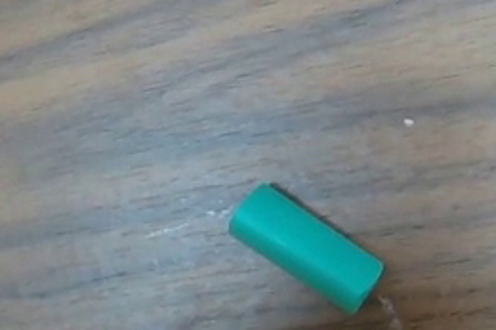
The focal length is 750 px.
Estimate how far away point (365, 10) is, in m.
0.145
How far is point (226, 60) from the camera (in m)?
0.150
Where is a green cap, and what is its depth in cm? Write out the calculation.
Pixel: (271, 224)
Edges: (241, 204), (371, 291)
Span in pixels = sqrt((371 - 241)**2 + (291 - 204)**2) = 156 px
Physical span ~ 3.0 cm
Distance = focal length * physical span / span in pixels = 750 * 3.0 / 156 = 14.4 cm
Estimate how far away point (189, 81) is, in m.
0.152
